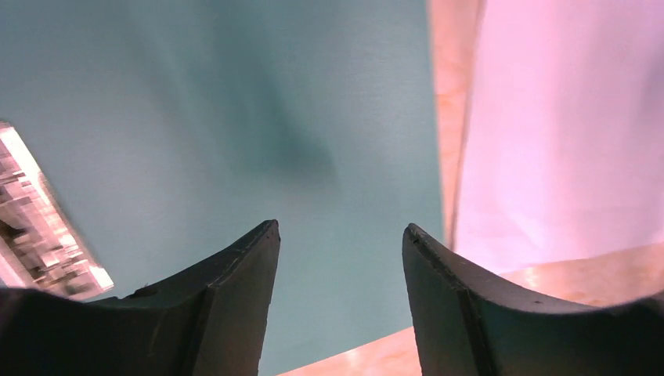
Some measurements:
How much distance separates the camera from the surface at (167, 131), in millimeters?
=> 163 millimeters
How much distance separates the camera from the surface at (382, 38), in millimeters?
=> 168 millimeters
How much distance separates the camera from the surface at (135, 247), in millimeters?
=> 183 millimeters
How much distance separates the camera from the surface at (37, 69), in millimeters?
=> 142 millimeters
